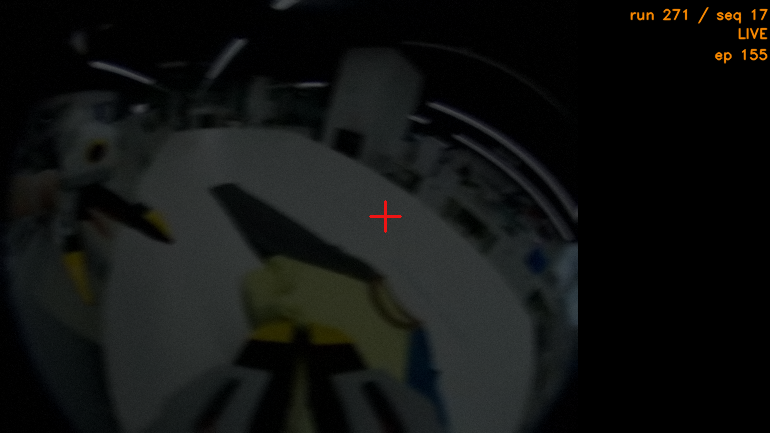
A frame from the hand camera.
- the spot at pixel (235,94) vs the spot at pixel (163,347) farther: the spot at pixel (235,94)
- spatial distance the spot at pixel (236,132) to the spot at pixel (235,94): 454 centimeters
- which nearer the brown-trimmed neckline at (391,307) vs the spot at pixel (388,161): the brown-trimmed neckline at (391,307)
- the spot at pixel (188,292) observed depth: 24 centimeters
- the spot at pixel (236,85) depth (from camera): 396 centimeters
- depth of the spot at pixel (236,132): 120 centimeters
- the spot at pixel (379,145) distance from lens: 250 centimeters
